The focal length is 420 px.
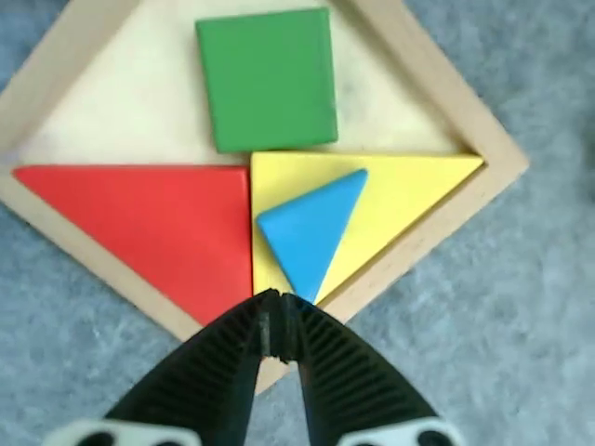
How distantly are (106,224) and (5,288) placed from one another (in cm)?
5.0

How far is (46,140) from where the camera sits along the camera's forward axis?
12.7 cm

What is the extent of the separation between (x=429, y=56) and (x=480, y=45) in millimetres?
19

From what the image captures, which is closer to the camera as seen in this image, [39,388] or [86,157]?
[86,157]

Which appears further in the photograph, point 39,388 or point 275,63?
point 39,388

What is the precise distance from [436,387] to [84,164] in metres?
0.145

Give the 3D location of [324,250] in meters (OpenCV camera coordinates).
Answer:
(0.005, 0.008, 0.130)

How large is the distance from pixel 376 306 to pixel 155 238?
3.08 inches

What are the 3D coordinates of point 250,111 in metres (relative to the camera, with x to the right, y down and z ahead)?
(-0.017, -0.032, 0.119)

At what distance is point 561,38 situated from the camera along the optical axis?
0.123m

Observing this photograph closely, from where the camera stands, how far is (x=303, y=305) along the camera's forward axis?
0.115m

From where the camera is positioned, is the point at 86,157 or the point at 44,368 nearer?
the point at 86,157

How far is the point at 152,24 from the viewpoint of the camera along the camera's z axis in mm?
117

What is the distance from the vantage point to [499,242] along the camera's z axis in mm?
143

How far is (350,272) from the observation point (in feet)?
0.446

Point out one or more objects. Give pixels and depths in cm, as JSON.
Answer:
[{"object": "yellow triangle", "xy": [414, 186], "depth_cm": 12.7}, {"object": "small light-blue triangle", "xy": [311, 233], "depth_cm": 12.7}, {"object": "green square", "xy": [268, 78], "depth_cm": 11.6}, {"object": "big red triangle", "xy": [159, 233], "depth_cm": 13.0}, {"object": "square wooden tray", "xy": [469, 125], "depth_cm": 12.3}]

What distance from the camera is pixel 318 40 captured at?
0.113 meters

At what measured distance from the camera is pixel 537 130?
131mm
